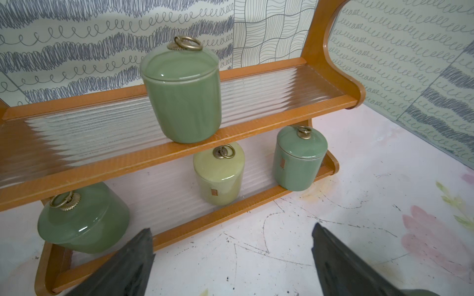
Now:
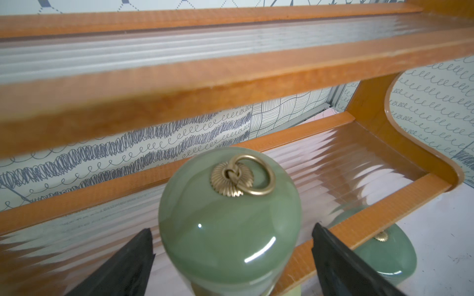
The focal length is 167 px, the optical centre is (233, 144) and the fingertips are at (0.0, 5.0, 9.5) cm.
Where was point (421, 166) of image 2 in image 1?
[342, 91]
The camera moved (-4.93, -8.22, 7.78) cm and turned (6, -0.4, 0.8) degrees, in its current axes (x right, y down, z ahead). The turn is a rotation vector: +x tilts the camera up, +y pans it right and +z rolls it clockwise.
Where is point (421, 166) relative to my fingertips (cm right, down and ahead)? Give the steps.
Same point in image 1: (342, 91)
Lens distortion: small
With the camera's turn undone = (342, 91) rotated by (-6, 0.4, -0.8) degrees = (340, 108)
Parallax in x = 340 − 421 = -81 px
Pixels from centre = 340 − 233 = 107 px
Depth = (focal length × move right − pixels from centre × move ahead) / parallax = (167 × (-4.93) − 107 × 7.78) / (-81) = (-823.31 − 832.46) / (-81) = -1655.77 / (-81) = 20.4 cm
Right of the camera = (x − centre x) × depth / focal length = (421 − 233) × 20.4 / 167 = 23.0 cm
Down from the camera = (y − centre y) × depth / focal length = (166 − 144) × 20.4 / 167 = 2.7 cm
From the fingertips = (right, down, depth) − fingertips = (23.0, 2.7, 20.4) − (0.0, 5.0, 9.5) = (23.0, -2.3, 10.9) cm
Between the fingers? no
